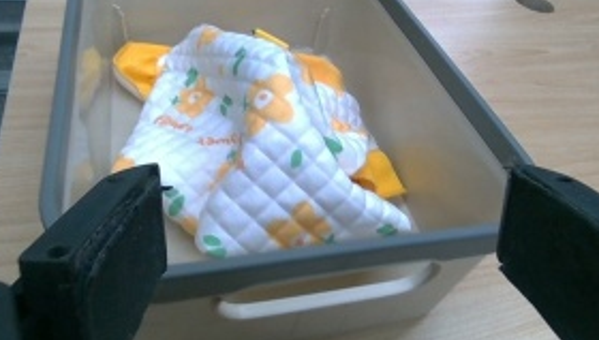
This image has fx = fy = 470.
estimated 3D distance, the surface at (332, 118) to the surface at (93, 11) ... 16.1 cm.
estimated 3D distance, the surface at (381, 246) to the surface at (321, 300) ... 4.0 cm.
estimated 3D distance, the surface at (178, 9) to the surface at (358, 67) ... 14.1 cm.
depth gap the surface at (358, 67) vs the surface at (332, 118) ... 6.3 cm.
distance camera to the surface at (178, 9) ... 34.3 cm.
